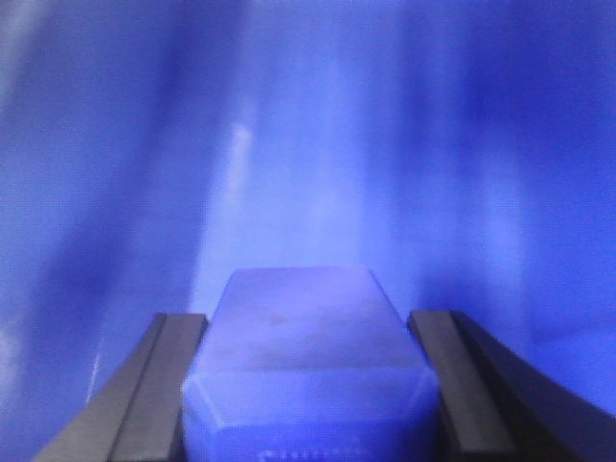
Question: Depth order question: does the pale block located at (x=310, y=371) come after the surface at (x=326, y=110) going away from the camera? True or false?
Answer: false

